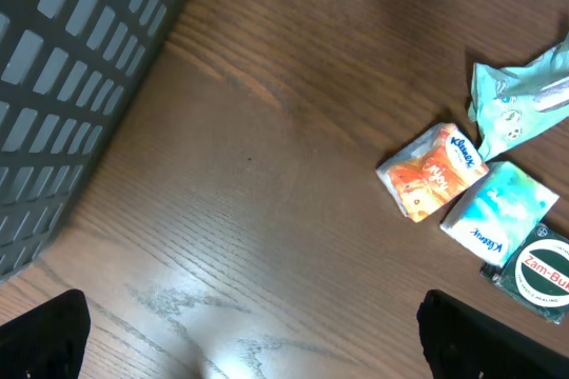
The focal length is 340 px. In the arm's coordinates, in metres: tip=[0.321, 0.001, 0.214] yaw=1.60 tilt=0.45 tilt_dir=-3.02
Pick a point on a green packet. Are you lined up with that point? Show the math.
Green packet: pixel (541, 277)
Spot straight below the gripper: (259, 226)
Offset right in the picture ≈ 0.231 m
Offset up in the picture ≈ -0.036 m
Picture right, in the arm's axes = (cos(yaw), sin(yaw)) = (cos(1.60), sin(1.60)) = (-0.029, 1.000)
Picture up, in the arm's axes = (-sin(yaw), cos(yaw)) = (-1.000, -0.029)
Move = offset right * picture right + offset up * picture up = 0.231 * (-0.029, 1.000) + (-0.036) * (-1.000, -0.029) = (0.029, 0.232) m
New position = tip + move = (0.321, 0.001) + (0.029, 0.232) = (0.350, 0.233) m
Distance to move = sqrt(0.029^2 + 0.232^2) = 0.234 m
Lined up (within 0.02 m)? 0.234 >= 0.02, so no
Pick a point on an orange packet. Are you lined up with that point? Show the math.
Orange packet: pixel (435, 167)
Spot straight below the gripper: (259, 226)
Offset right in the picture ≈ 0.141 m
Offset up in the picture ≈ 0.053 m
Picture right, in the arm's axes = (cos(yaw), sin(yaw)) = (cos(1.60), sin(1.60)) = (-0.029, 1.000)
Picture up, in the arm's axes = (-sin(yaw), cos(yaw)) = (-1.000, -0.029)
Move = offset right * picture right + offset up * picture up = 0.141 * (-0.029, 1.000) + 0.053 * (-1.000, -0.029) = (-0.057, 0.139) m
New position = tip + move = (0.321, 0.001) + (-0.057, 0.139) = (0.264, 0.140) m
Distance to move = sqrt((-0.057)^2 + 0.139^2) = 0.150 m
Lined up (within 0.02 m)? 0.150 >= 0.02, so no
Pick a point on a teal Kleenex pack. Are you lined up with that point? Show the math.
Teal Kleenex pack: pixel (502, 208)
Spot straight below the gripper: (259, 226)
Offset right in the picture ≈ 0.195 m
Offset up in the picture ≈ 0.020 m
Picture right, in the arm's axes = (cos(yaw), sin(yaw)) = (cos(1.60), sin(1.60)) = (-0.029, 1.000)
Picture up, in the arm's axes = (-sin(yaw), cos(yaw)) = (-1.000, -0.029)
Move = offset right * picture right + offset up * picture up = 0.195 * (-0.029, 1.000) + 0.020 * (-1.000, -0.029) = (-0.026, 0.194) m
New position = tip + move = (0.321, 0.001) + (-0.026, 0.194) = (0.295, 0.195) m
Distance to move = sqrt((-0.026)^2 + 0.194^2) = 0.196 m
Lined up (within 0.02 m)? 0.196 >= 0.02, so no
